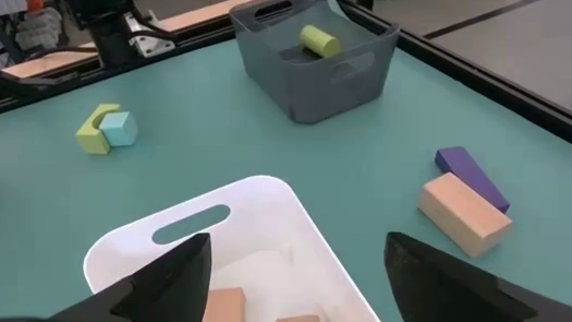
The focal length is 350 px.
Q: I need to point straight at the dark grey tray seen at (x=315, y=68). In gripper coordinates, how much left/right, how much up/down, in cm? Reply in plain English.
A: Go 4.0 cm right and 4.2 cm up.
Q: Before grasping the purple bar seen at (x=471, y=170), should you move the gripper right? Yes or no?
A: Yes.
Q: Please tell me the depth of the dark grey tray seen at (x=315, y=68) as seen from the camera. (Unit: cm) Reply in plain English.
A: It's 34.1 cm away.
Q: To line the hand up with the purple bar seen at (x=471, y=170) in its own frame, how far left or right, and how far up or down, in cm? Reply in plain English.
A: Go 17.1 cm right and 3.9 cm down.
